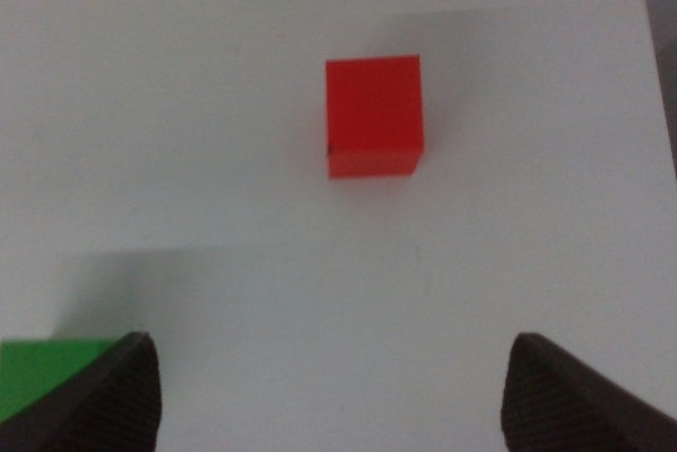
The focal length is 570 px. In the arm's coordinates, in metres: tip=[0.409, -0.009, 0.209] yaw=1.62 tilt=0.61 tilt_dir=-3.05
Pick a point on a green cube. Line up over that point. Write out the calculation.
Green cube: at (41, 378)
Where the gripper would land: (324, 379)
Error right in the image ≈ -0.134 m
Error up in the image ≈ 0.001 m
Image right, in the arm's axes = (cos(yaw), sin(yaw)) = (cos(1.62), sin(1.62)) = (-0.049, 0.999)
Image up, in the arm's axes = (-sin(yaw), cos(yaw)) = (-0.999, -0.049)
Move = error right × image right + error up × image up = -0.134 × (-0.049, 0.999) + 0.001 × (-0.999, -0.049) = (0.006, -0.134) m
New position = tip + move = (0.409, -0.009) + (0.006, -0.134) = (0.415, -0.143) m
Length of the move = √(0.006² + (-0.134)²) = 0.134 m
Already lined up (within 0.02 m)? 0.134 ≥ 0.02, so no
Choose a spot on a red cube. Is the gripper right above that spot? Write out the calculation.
Red cube: at (375, 116)
Where the gripper would land: (324, 379)
Error right in the image ≈ 0.027 m
Error up in the image ≈ 0.130 m
Image right, in the arm's axes = (cos(yaw), sin(yaw)) = (cos(1.62), sin(1.62)) = (-0.049, 0.999)
Image up, in the arm's axes = (-sin(yaw), cos(yaw)) = (-0.999, -0.049)
Move = error right × image right + error up × image up = 0.027 × (-0.049, 0.999) + 0.130 × (-0.999, -0.049) = (-0.131, 0.021) m
New position = tip + move = (0.409, -0.009) + (-0.131, 0.021) = (0.278, 0.012) m
Length of the move = √((-0.131)² + 0.021²) = 0.133 m
Lined up (within 0.02 m)? 0.133 ≥ 0.02, so no
